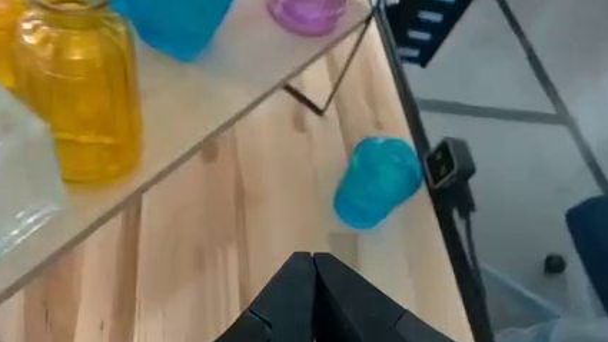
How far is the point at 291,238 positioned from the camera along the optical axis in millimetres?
452

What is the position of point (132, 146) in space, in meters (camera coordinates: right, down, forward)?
(-0.099, -0.014, 0.262)

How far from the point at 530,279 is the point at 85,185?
1.76 metres

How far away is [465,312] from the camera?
0.46 m

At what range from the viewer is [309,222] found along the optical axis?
18.48 inches

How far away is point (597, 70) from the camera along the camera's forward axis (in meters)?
2.75

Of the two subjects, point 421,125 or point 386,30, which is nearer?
point 421,125

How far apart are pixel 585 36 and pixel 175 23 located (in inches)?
129.03

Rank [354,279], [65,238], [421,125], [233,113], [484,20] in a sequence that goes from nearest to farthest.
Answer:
[354,279] < [65,238] < [233,113] < [421,125] < [484,20]

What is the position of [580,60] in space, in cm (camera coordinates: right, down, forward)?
(157.4, -62.7, 276.6)

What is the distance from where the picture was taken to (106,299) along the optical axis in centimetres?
36.6

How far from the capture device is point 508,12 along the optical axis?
2842mm

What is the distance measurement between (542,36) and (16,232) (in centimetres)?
310.0

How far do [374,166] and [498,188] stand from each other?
1673mm

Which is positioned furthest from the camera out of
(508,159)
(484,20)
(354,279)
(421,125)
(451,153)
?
(484,20)

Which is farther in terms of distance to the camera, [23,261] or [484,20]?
[484,20]

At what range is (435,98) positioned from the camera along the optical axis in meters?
2.16

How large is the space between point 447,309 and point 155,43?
1.183 ft

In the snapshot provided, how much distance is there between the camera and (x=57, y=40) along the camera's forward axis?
0.654 feet

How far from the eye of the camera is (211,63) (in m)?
0.35

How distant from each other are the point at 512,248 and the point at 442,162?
142.0cm

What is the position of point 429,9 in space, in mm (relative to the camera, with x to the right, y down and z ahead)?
(232, -300, 890)

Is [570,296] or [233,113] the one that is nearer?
[233,113]
